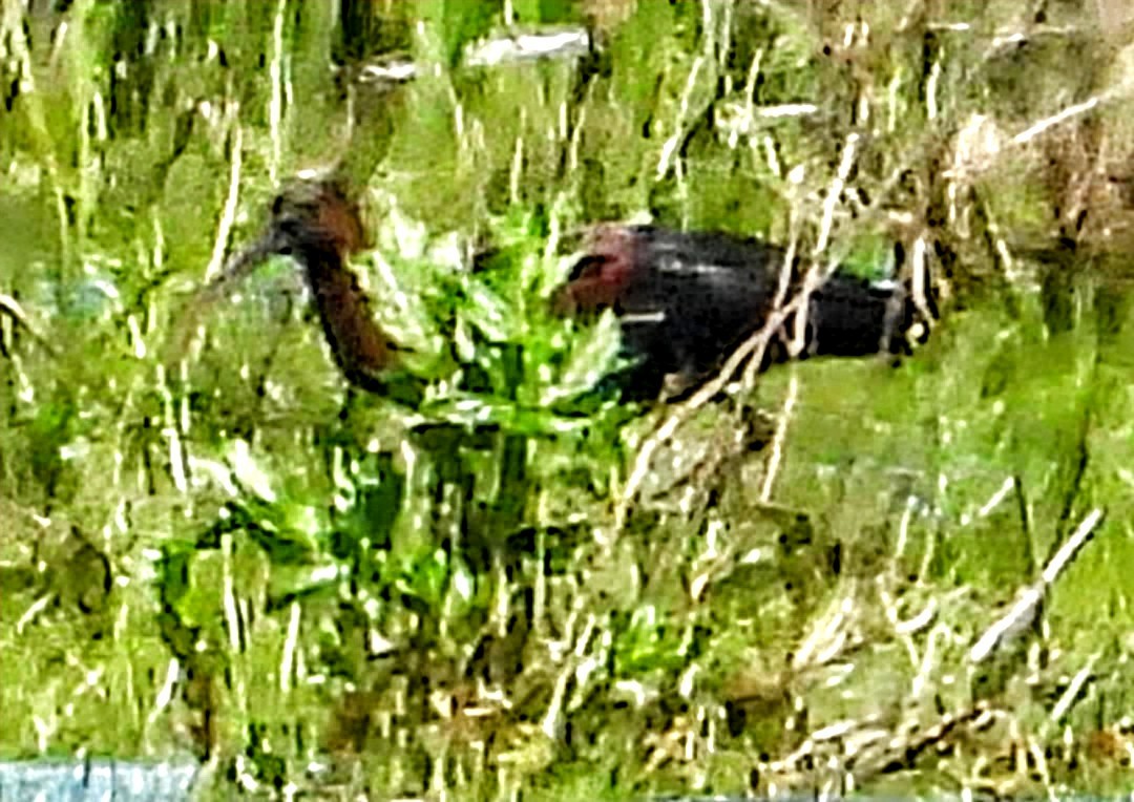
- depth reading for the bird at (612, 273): 2.24 m.
